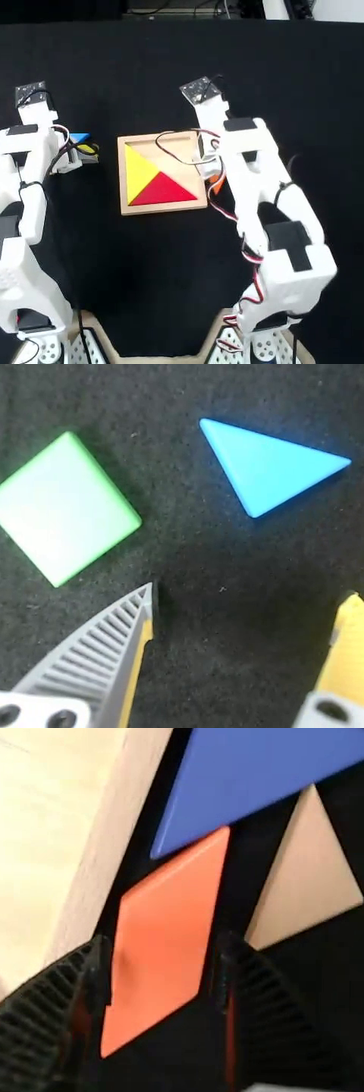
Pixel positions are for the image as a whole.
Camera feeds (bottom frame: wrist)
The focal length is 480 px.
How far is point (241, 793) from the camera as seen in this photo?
0.403 feet

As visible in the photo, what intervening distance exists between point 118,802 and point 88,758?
14 mm

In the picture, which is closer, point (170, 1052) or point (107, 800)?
point (107, 800)

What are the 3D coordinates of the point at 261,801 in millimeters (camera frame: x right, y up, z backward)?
(20, 28, -124)

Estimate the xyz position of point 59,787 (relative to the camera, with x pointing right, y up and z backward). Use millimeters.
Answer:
(-32, 32, -122)

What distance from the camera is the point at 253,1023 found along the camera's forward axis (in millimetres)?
96

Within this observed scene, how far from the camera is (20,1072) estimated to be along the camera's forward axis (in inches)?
3.31

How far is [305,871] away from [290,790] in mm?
23

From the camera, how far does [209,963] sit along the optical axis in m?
0.144

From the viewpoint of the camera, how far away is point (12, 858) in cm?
12.7

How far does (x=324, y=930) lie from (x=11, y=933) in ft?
0.299

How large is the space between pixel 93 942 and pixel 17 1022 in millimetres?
32

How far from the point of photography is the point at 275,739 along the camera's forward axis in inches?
4.71

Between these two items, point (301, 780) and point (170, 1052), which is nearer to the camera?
point (301, 780)

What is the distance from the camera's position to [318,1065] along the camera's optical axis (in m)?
0.088

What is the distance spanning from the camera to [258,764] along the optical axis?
0.121 meters
